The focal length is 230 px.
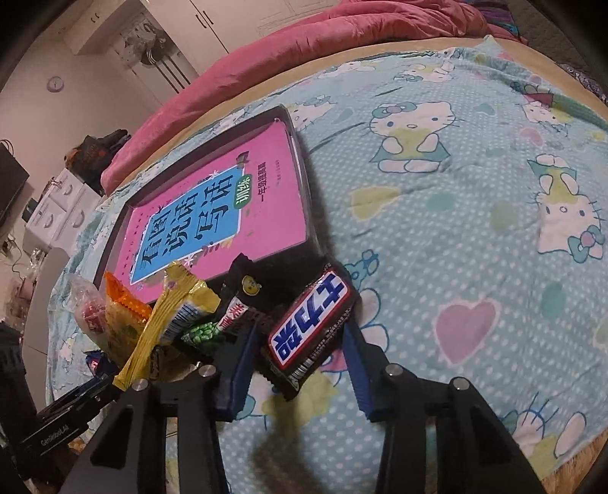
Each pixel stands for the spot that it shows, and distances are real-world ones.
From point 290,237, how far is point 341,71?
36.3 cm

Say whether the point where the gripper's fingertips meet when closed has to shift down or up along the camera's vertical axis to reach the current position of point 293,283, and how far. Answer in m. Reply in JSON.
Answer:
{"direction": "up", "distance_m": 0.026}

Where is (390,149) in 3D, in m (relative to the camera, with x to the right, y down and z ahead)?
(0.075, -0.098, 0.168)

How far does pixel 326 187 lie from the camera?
0.178 meters

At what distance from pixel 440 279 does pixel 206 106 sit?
2.088 ft

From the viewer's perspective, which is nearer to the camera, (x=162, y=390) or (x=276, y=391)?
(x=162, y=390)

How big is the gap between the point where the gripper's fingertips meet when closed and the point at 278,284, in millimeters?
30

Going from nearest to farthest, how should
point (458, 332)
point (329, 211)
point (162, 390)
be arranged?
1. point (162, 390)
2. point (458, 332)
3. point (329, 211)

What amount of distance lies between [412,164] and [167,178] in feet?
1.076

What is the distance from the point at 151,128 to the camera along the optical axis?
49.5 centimetres

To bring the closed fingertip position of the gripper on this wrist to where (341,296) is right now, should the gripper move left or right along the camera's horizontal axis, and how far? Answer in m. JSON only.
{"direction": "right", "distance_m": 0.019}

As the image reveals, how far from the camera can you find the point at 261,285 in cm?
12.3

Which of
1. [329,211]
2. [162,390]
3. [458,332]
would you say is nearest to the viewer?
[162,390]

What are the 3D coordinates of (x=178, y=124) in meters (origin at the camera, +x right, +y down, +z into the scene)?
(-0.327, -0.376, 0.471)

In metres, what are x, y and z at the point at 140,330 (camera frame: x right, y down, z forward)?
(-0.108, 0.043, 0.125)

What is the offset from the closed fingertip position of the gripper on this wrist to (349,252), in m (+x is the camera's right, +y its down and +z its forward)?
(0.028, -0.044, 0.012)

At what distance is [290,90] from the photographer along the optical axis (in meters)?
0.325

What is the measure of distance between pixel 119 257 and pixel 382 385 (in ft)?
1.207

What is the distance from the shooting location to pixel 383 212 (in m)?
0.145

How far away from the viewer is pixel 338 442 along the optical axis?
0.090 m

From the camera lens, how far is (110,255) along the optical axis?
26.1 centimetres

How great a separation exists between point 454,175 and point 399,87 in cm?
17.6

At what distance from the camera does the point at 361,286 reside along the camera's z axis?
0.418 feet

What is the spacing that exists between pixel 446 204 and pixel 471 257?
0.137 feet

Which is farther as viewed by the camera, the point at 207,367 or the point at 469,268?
the point at 469,268

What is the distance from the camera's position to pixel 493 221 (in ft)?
0.336

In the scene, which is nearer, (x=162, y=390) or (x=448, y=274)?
(x=162, y=390)
